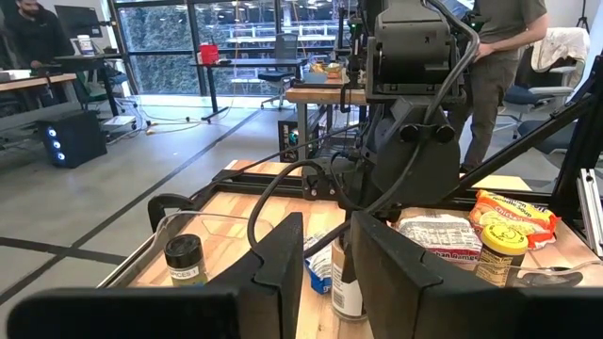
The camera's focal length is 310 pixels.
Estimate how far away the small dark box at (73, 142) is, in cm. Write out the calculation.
Actual size: about 52.3 cm
Edges: (63, 114), (82, 163)
Size in the image = sqrt((82 - 63)^2 + (163 - 114)^2) = 53 px
Depth = focal length * actual size / size in the image = 310 * 52.3 / 53 = 305.9 cm
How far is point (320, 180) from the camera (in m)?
0.32
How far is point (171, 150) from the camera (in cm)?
349.1
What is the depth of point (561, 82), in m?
2.86
